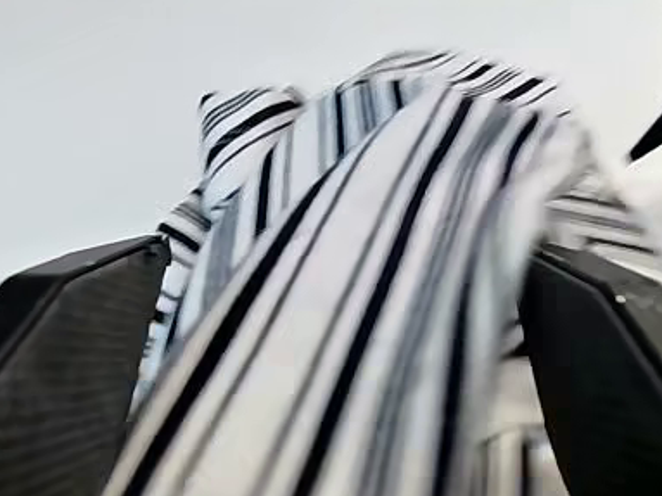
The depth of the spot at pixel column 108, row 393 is 7.9 centimetres.
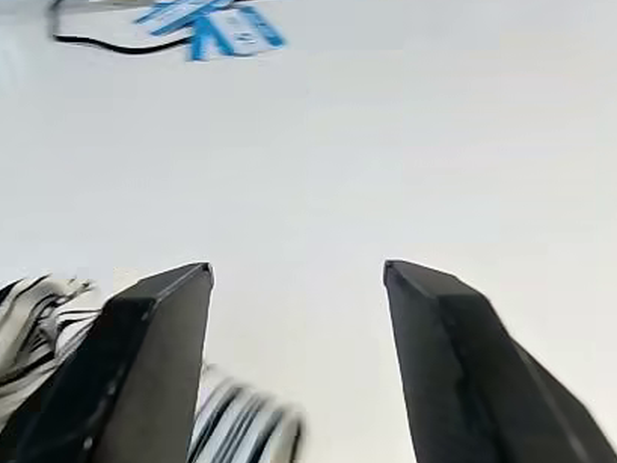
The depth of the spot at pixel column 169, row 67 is 37.8 centimetres.
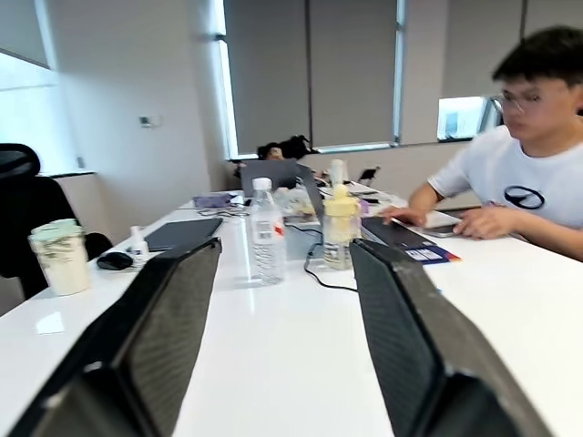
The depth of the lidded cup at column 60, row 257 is 54.6 centimetres.
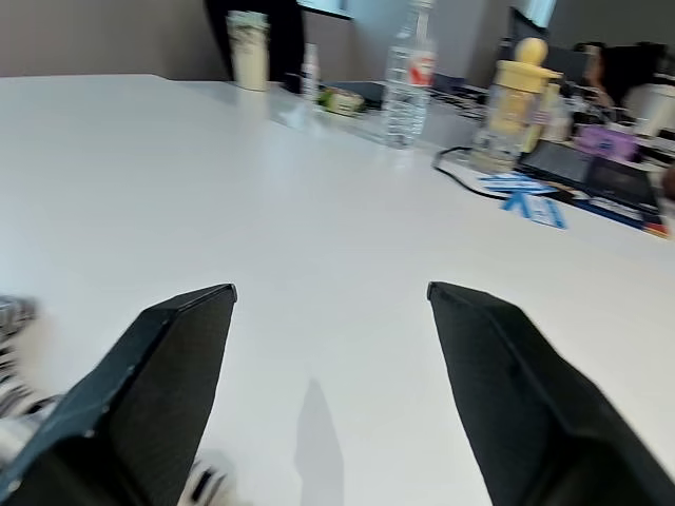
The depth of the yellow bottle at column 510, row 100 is 50.8 centimetres.
